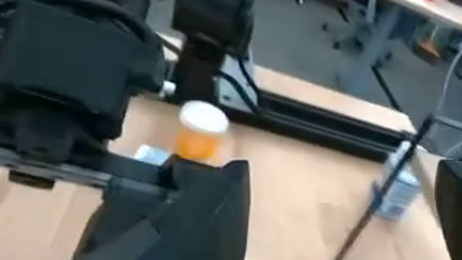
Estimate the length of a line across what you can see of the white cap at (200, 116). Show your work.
Real size ≈ 4.7 cm
Opposite edges: (180, 110), (228, 126)
Size in the image = √((228 − 180)² + (126 − 110)²) = 51 px
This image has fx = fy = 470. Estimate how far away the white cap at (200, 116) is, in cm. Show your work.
Depth = focal length × real size ÷ size in the image = 470 × 4.7 ÷ 51 = 43.3 cm
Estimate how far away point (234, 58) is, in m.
0.636
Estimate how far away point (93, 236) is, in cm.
22.2
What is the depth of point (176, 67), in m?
0.564
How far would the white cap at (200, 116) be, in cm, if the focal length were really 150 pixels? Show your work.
Depth = focal length × real size ÷ size in the image = 150 × 4.7 ÷ 51 = 13.8 cm
